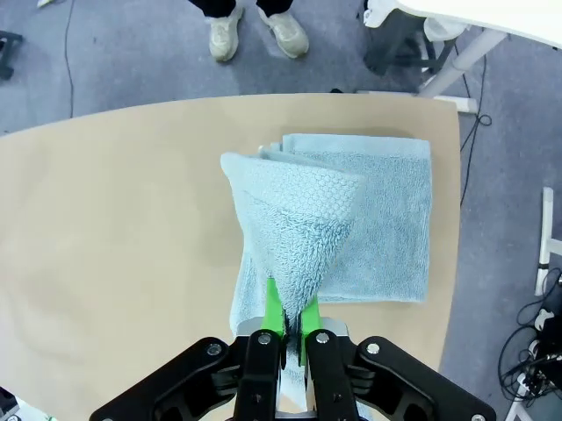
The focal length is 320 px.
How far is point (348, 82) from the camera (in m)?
1.176
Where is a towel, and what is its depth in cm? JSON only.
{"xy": [332, 208], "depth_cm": 12.5}
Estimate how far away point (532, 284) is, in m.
1.144
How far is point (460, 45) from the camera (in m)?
1.093
